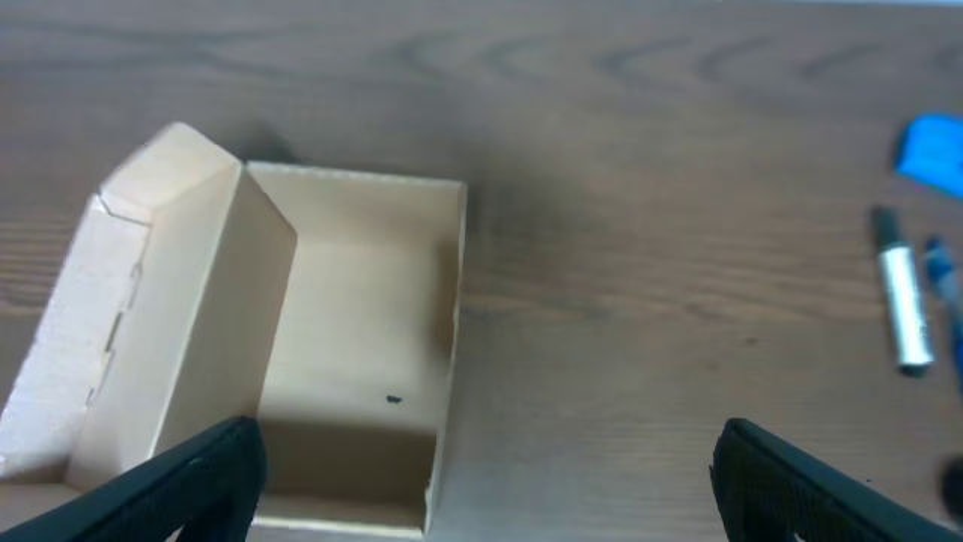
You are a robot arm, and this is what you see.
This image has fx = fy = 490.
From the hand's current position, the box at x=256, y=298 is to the left.
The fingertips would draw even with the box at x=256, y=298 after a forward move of 21.1 cm.
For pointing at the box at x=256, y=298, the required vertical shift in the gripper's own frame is down.
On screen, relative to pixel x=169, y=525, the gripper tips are higher.
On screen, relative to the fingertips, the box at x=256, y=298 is higher.
